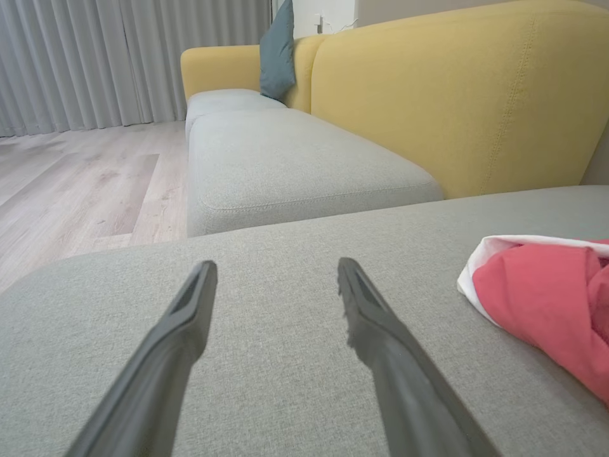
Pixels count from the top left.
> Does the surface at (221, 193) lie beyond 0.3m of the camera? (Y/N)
Y
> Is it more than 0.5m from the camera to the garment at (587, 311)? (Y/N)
N
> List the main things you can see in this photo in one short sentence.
A grey and yellow sofa, a blue-grey cushion, a red and white cloth, curtains and a wooden floor are in view.
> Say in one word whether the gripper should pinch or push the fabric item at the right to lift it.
Pinch
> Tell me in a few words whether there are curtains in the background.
Yes, there are curtains.
